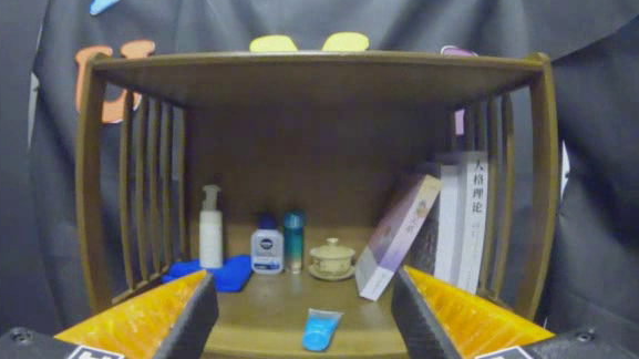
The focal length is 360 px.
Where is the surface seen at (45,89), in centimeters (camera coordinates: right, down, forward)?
(-95.9, -32.0, 93.2)

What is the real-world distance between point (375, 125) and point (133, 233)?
497mm

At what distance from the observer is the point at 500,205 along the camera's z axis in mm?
493

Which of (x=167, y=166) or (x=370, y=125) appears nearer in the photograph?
(x=167, y=166)

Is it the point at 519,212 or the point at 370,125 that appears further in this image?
the point at 519,212

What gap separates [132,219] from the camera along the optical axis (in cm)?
49.3

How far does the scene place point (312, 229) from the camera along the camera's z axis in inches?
27.62

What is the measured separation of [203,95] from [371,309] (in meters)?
0.467

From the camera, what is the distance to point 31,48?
0.884 metres

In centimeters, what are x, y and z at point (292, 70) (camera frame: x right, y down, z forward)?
(-3.0, -13.8, 37.9)

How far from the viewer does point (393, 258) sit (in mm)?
525

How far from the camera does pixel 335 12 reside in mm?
1009

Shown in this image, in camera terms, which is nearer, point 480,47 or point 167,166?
point 167,166

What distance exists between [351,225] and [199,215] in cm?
30.4

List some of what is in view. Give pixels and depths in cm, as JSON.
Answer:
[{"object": "wooden cabinet", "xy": [320, 73], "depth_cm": 39.8}, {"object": "blue tube", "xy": [320, 330], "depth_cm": 40.3}, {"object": "lidded cup", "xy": [331, 257], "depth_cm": 62.1}, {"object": "blue cloth", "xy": [236, 274], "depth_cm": 61.0}, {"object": "pump bottle", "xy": [209, 228], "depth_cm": 65.2}]

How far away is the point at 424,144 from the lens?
2.286 feet

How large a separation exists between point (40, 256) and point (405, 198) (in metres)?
1.273

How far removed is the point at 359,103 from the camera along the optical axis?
628 millimetres
